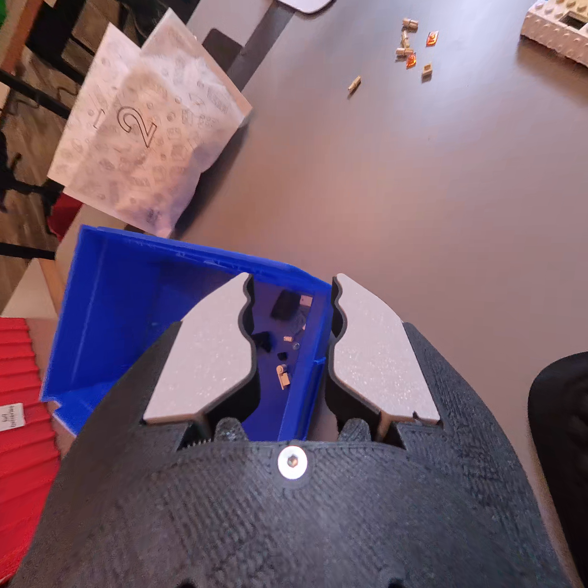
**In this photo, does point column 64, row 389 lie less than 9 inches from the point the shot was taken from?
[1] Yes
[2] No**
2

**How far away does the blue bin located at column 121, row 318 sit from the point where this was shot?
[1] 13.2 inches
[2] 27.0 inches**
1

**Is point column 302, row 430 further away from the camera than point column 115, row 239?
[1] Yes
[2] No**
2

